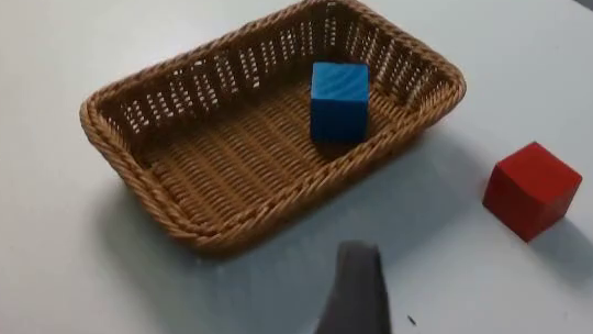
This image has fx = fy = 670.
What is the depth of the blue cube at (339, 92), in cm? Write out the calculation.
Physical span ≈ 7.3 cm
Edge pixels: (339, 63), (339, 143)
Span in pixels = 143 − 63 = 80 px
Distance = focal length × physical span ÷ span in pixels = 670 × 7.3 ÷ 80 = 61.1 cm
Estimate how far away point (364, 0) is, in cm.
80.5
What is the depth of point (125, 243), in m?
0.531
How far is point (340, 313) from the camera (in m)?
0.091
